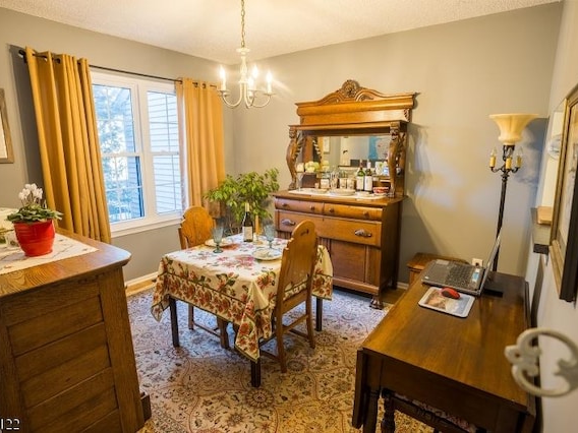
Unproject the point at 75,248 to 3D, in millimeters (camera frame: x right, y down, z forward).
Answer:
(-1110, 167, 1752)

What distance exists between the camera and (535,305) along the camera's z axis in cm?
146

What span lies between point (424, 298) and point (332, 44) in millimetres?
2948

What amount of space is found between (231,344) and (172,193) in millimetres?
2140

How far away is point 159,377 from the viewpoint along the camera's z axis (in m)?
2.17

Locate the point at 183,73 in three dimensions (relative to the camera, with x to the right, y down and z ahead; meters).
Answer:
(-1.19, -1.62, 3.81)

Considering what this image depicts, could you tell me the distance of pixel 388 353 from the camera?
3.67ft

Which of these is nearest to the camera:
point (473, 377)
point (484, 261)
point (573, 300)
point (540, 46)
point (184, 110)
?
point (573, 300)

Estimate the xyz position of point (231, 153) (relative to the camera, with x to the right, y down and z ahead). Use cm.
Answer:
(-77, -84, 449)

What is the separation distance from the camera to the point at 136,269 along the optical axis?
3.66m

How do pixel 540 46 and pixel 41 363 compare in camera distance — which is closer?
pixel 41 363

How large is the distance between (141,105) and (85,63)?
0.65 meters

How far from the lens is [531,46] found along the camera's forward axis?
103 inches

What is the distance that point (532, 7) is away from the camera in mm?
2571

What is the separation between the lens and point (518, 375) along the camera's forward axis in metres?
0.42

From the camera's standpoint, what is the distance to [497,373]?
1.01 m

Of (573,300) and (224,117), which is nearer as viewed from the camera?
(573,300)

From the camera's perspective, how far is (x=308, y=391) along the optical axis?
2025mm

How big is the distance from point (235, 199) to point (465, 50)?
275cm

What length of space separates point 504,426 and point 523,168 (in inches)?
95.1

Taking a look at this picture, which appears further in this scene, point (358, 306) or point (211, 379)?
point (358, 306)

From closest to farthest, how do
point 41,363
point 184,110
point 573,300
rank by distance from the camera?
point 573,300 < point 41,363 < point 184,110

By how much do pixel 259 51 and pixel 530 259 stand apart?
324cm
